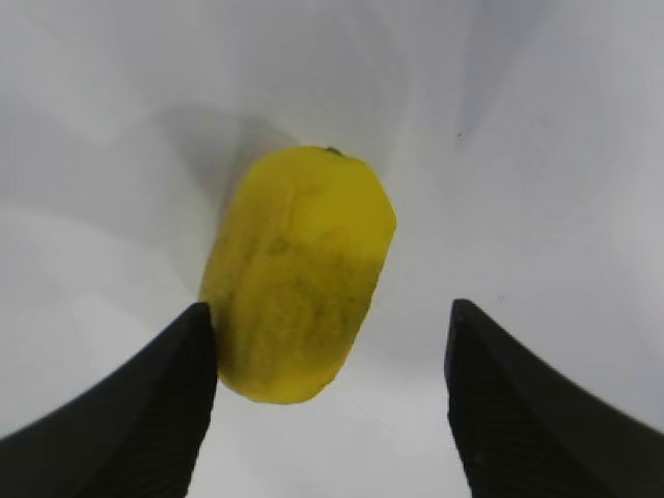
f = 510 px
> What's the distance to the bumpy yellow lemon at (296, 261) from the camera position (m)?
roughly 0.116 m
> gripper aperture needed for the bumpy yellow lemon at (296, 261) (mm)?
roughly 43 mm
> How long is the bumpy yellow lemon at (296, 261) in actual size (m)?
roughly 0.064 m
